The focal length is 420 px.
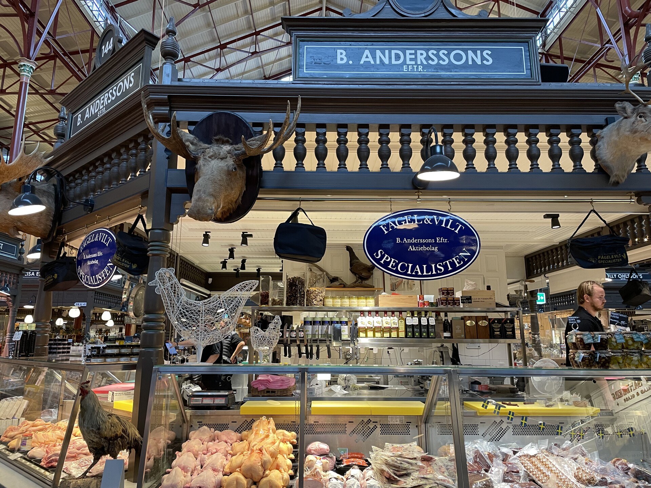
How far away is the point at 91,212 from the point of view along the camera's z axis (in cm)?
451

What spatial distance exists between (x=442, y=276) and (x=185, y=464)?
2.31 meters

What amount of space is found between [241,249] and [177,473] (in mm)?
9734

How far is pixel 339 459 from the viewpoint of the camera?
2.77m

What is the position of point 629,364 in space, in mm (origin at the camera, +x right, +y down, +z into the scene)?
(1984, 788, 2770)

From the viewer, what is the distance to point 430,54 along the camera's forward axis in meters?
3.98

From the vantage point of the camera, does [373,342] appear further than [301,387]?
Yes

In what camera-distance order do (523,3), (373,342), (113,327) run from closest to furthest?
(373,342)
(523,3)
(113,327)

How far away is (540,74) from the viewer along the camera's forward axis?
159 inches

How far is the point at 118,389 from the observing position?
3.73 m

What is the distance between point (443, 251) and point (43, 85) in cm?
1423

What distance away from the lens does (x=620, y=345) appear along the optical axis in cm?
283

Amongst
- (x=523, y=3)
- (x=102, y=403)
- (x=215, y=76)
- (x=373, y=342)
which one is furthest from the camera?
(x=215, y=76)

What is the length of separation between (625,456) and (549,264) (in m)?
8.68

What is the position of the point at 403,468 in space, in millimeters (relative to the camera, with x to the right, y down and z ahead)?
(464, 1340, 2531)

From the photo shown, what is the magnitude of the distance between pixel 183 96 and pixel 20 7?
318 inches

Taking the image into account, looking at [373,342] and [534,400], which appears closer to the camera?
[534,400]

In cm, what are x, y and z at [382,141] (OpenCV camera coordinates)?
(51, -91, 375)

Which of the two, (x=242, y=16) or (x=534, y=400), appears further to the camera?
(x=242, y=16)

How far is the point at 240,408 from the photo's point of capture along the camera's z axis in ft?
10.3

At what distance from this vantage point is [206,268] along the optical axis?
16031mm

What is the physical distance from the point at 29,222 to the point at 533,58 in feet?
18.5

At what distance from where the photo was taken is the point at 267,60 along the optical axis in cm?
1555
